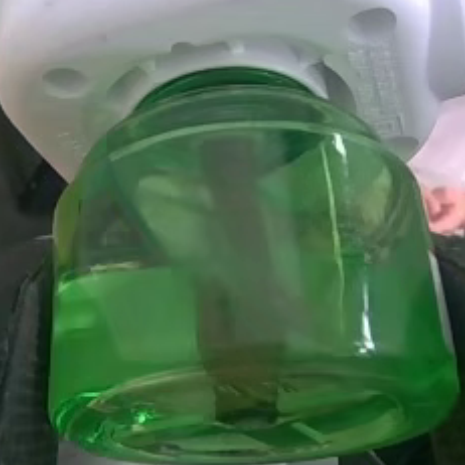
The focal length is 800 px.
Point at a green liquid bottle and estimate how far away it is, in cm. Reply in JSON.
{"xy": [248, 311], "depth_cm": 6.9}
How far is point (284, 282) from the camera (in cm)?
7.0
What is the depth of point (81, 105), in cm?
9.3
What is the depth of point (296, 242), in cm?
7.1
